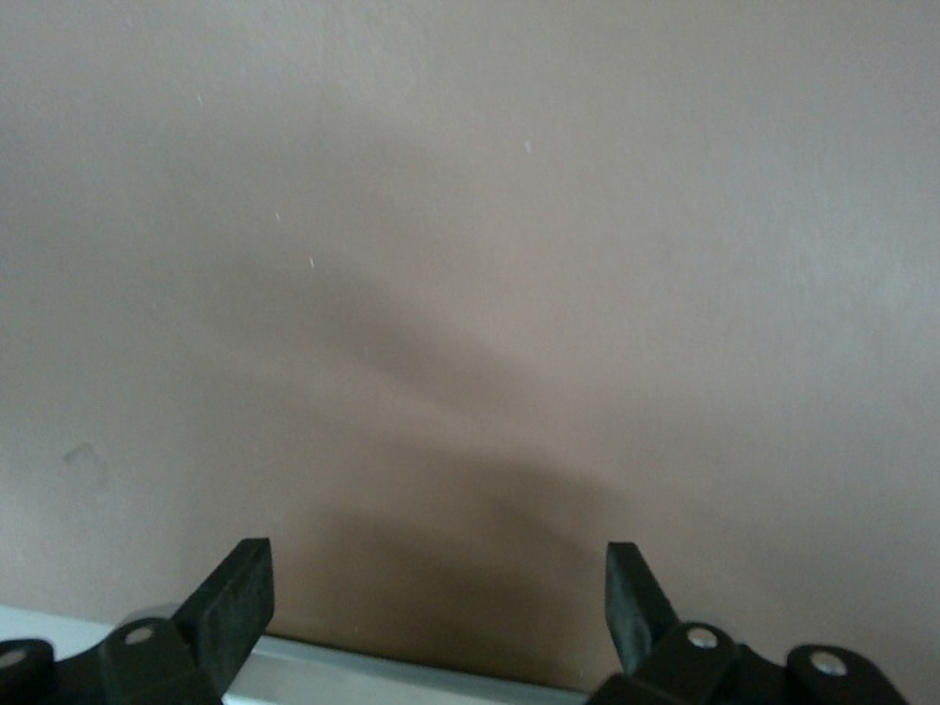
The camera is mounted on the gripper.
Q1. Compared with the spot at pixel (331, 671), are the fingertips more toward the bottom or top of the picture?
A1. Top.

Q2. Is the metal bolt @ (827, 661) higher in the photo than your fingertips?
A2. Nope.

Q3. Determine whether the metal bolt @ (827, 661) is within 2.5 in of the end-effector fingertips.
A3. Nope.

